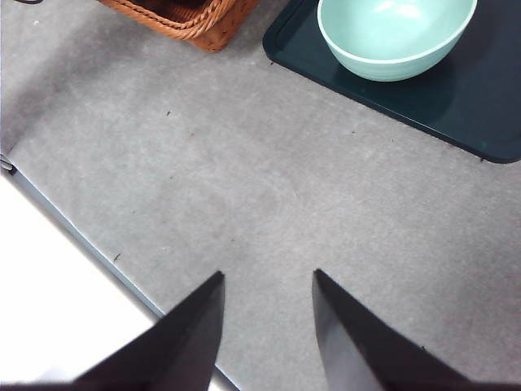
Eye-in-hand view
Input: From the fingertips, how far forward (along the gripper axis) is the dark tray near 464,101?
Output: 21 cm
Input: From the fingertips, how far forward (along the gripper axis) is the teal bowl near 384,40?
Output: 27 cm
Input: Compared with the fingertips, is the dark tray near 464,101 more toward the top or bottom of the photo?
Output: Top
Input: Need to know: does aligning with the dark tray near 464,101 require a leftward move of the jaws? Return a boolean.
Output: False
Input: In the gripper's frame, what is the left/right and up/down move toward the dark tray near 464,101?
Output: 16 cm to the right and 3 cm up
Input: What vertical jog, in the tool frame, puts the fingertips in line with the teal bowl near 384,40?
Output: 8 cm up
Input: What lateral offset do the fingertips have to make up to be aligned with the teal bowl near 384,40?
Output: 11 cm to the right
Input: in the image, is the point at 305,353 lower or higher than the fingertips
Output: Lower
